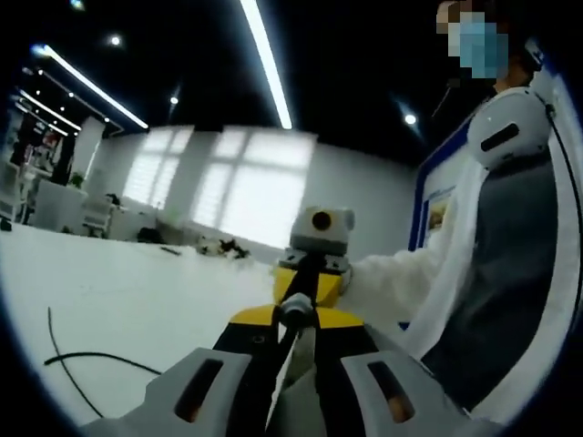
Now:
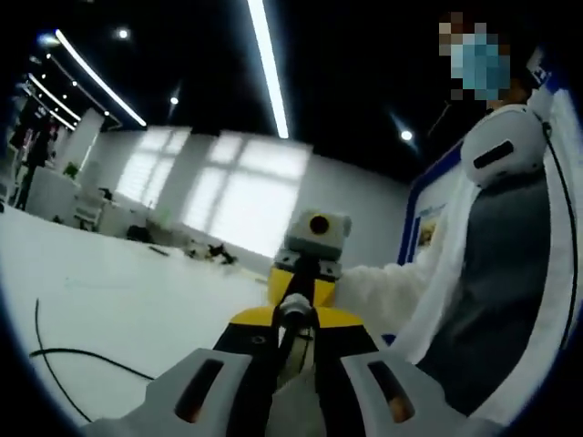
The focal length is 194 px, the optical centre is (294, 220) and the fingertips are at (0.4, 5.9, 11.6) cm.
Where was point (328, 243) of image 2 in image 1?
[332, 238]
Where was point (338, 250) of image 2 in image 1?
[343, 244]
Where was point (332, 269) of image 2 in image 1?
[338, 263]
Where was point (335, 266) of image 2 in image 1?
[342, 260]
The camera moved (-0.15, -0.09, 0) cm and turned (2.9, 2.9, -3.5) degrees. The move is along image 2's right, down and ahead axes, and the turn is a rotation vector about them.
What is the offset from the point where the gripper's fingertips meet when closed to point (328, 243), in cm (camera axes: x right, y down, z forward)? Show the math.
Match in image 1: (332, 238)
Lens distortion: small
Corrected for the turn = (332, 238) rotated by (-2.9, -2.9, 3.5) degrees = (321, 250)
Disparity in x = 321 - 328 = -7 px, too small to triangulate
Depth by eye ≈ 25.2 cm
Right of the camera = (x - centre x) × depth / focal length = (328 - 294) × 25.2 / 194 = 4.4 cm
Down from the camera = (y - centre y) × depth / focal length = (243 - 220) × 25.2 / 194 = 3.0 cm
From the fingertips = (right, down, depth) - fingertips = (4.4, 3.0, 25.2) - (0.4, 5.9, 11.6) = (4.0, -2.9, 13.6) cm
Between the fingers? no
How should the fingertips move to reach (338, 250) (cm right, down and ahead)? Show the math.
Match in image 1: (343, 244)
Lens distortion: small
Corrected for the turn = (343, 244) rotated by (-2.9, -2.9, 3.5) degrees = (331, 256)
Disparity in x = 331 - 338 = -7 px, too small to triangulate
Depth by eye ≈ 25.2 cm
Right of the camera ≈ 5.9 cm
Down from the camera ≈ 4.0 cm
From the fingertips = (right, down, depth) - fingertips = (5.9, 4.0, 25.2) - (0.4, 5.9, 11.6) = (5.5, -1.9, 13.6) cm
Between the fingers? no
